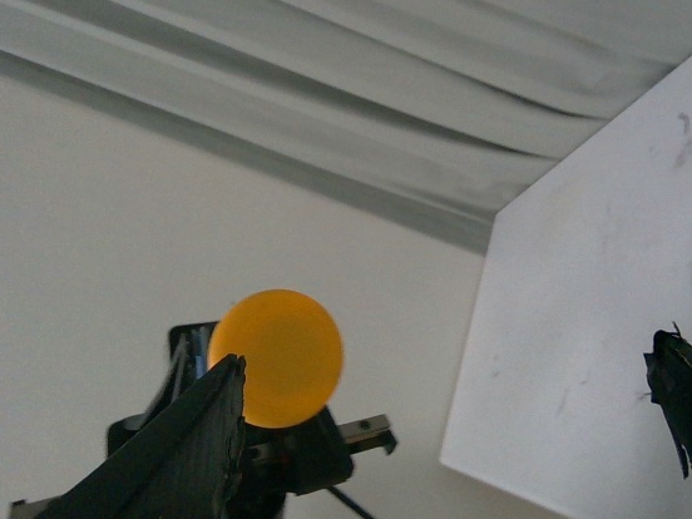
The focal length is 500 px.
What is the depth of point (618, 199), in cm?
57.7
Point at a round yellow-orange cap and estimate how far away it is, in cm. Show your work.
Position in the image: (283, 332)
Edge pixels: (243, 299), (317, 411)
Size in pixels = sqrt((317 - 243)^2 + (411 - 299)^2) = 134 px
True size: about 3.8 cm
Depth = focal length * true size / size in pixels = 500 * 3.8 / 134 = 14.2 cm
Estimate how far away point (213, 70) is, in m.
0.707
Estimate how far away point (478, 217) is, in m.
0.986
